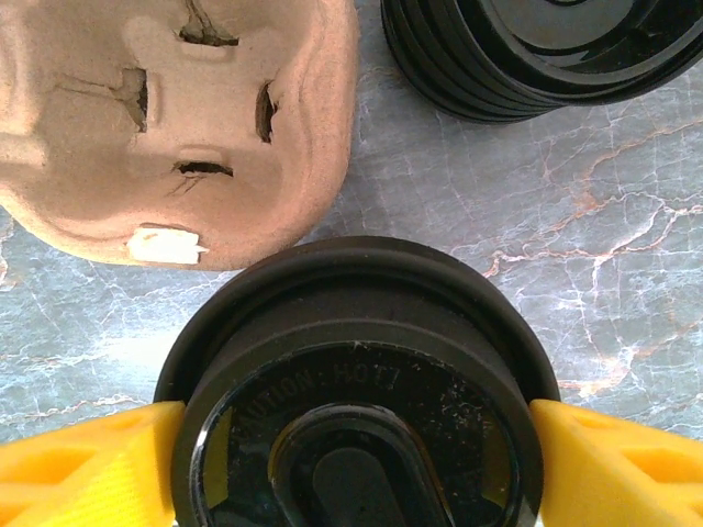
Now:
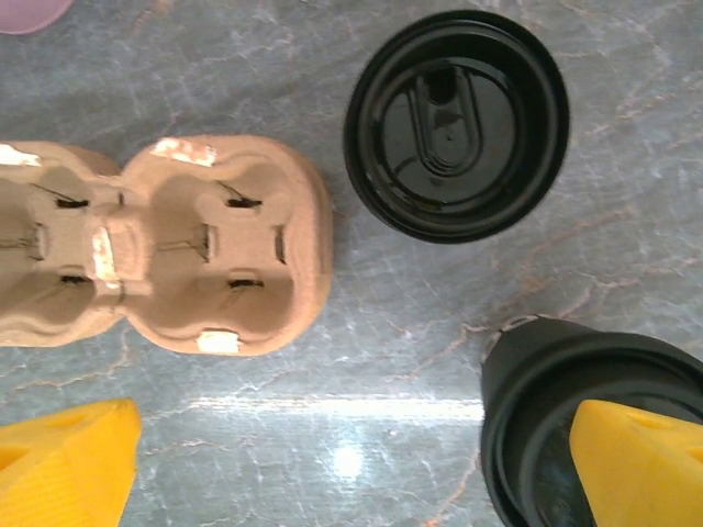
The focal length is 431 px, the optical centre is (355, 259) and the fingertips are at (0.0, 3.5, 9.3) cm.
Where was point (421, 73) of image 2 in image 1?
out of view
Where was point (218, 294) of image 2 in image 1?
[160, 180]
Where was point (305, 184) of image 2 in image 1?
out of view
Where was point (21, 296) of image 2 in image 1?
out of view
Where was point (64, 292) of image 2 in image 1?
out of view
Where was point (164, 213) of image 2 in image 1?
[68, 25]
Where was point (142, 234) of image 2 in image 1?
[25, 47]
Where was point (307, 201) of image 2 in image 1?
[334, 12]
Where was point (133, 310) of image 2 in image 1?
[10, 185]
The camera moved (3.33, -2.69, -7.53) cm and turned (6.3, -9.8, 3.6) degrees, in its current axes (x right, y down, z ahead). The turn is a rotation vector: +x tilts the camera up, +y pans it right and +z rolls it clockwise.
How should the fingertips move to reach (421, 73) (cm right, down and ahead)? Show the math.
In image 1: out of view, so can't triangulate
Depth by eye ≈ 17.6 cm
Right of the camera = (x − centre x) × depth / focal length = (421 − 355) × 17.6 / 431 = 2.7 cm
Down from the camera = (y − centre y) × depth / focal length = (73 − 259) × 17.6 / 431 = -7.6 cm
Offset = (right, down, depth) − fingertips = (2.7, -7.6, 17.6) − (0.0, 3.5, 9.3) = (2.7, -11.1, 8.3) cm
Between the fingers? no
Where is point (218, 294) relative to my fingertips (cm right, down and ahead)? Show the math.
In image 1: (160, 180)
Lens distortion: small
Corrected for the turn = (160, 180) rotated by (-6.3, 9.8, -3.6) degrees = (242, 241)
Parallax in y = 241 − 294 = -53 px
Pixels from centre = 241 − 259 = -18 px
Depth = (focal length × move down − pixels from centre × move ahead) / parallax = (431 × (-2.69) − (-18) × (-7.53)) / (-53) = (-1159.39 − 135.54) / (-53) = -1294.93 / (-53) = 24.4 cm
Right of the camera = (x − centre x) × depth / focal length = (218 − 355) × 24.4 / 431 = -7.8 cm
Down from the camera = (y − centre y) × depth / focal length = (294 − 259) × 24.4 / 431 = 2.0 cm
Offset = (right, down, depth) − fingertips = (-7.8, 2.0, 24.4) − (0.0, 3.5, 9.3) = (-7.8, -1.5, 15.1) cm
Between the fingers? no
